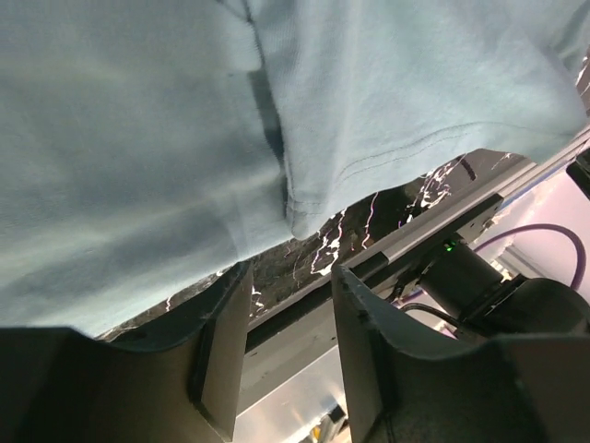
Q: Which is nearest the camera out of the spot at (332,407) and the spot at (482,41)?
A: The spot at (482,41).
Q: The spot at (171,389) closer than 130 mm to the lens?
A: Yep.
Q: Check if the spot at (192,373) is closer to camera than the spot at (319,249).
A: Yep.
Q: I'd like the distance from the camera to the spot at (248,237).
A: Around 164 mm.
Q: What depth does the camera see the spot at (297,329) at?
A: Around 297 mm.
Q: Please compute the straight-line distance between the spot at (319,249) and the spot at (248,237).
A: Around 78 mm.
